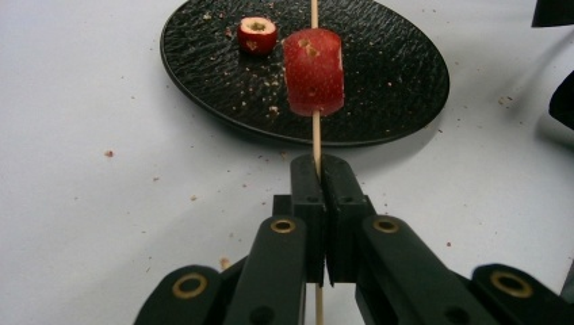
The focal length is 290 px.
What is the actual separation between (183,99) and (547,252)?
23.0cm

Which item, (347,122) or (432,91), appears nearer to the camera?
(347,122)

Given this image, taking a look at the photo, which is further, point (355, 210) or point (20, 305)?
point (20, 305)

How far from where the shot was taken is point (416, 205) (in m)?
0.17

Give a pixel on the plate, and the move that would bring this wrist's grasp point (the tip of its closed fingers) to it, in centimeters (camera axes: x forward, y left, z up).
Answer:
(398,75), offset (10.8, -7.4, 7.4)

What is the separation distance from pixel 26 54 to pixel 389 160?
0.26 m

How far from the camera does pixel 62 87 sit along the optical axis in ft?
0.62

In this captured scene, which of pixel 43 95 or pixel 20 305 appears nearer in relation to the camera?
pixel 20 305

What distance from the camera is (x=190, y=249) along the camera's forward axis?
5.32 inches

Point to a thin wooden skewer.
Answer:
[314, 132]

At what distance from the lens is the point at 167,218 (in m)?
0.14

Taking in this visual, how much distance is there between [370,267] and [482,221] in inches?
5.37

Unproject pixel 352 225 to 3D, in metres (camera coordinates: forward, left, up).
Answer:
(0.072, -0.016, -0.015)

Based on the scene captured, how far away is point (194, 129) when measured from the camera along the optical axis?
0.18 meters

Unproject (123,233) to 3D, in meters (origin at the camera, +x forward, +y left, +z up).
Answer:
(0.136, 0.076, -0.033)

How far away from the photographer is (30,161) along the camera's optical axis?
15.3 centimetres

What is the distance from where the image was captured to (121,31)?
23.5cm

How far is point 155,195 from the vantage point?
15.0 cm

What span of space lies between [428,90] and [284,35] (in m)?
0.12
